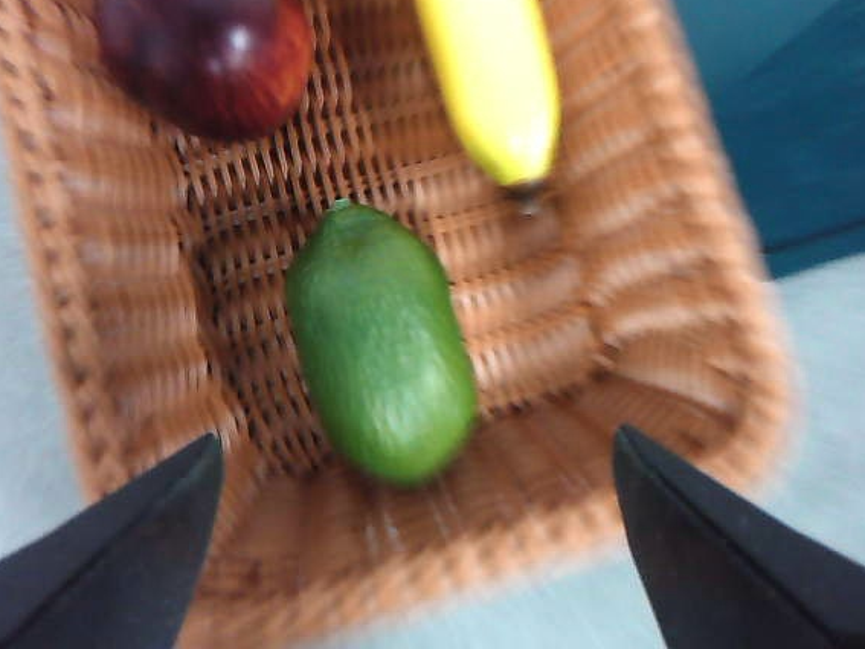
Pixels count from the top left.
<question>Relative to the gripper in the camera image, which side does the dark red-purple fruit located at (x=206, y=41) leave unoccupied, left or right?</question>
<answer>right</answer>
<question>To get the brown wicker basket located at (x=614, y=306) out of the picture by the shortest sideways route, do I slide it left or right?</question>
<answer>right</answer>
